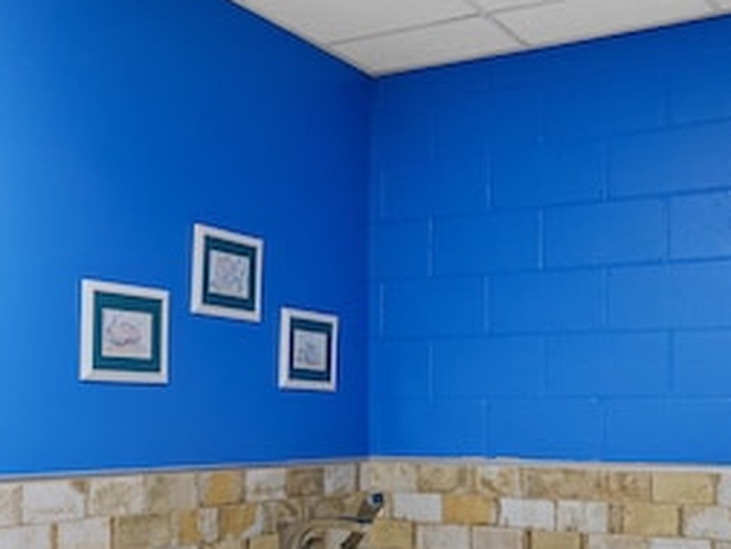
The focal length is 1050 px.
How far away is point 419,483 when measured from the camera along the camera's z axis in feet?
11.8

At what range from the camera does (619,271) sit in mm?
3322

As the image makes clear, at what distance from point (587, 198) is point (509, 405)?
0.72 m

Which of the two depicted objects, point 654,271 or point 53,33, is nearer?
point 53,33

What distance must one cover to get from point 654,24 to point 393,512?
1816 mm

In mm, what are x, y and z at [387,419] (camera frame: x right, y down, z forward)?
(81, 524, 3727)

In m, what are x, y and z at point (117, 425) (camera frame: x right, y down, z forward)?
(-0.63, 0.39, 2.70)

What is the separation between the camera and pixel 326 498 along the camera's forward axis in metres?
3.44

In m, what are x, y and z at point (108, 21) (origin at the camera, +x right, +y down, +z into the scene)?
(-0.65, -0.63, 2.82)

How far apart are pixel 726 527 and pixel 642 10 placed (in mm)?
1561

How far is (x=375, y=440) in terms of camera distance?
3.74 meters

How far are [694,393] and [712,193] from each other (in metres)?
0.61

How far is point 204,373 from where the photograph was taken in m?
3.00

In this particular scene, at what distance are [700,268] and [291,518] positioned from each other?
1483mm

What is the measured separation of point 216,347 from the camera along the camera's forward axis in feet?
10.00

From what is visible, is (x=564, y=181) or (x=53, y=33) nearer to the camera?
(x=53, y=33)

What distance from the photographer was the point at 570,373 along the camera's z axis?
3.38 m

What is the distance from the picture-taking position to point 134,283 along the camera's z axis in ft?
9.18

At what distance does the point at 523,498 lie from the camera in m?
3.38

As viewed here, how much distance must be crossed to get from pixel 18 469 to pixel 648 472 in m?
1.83
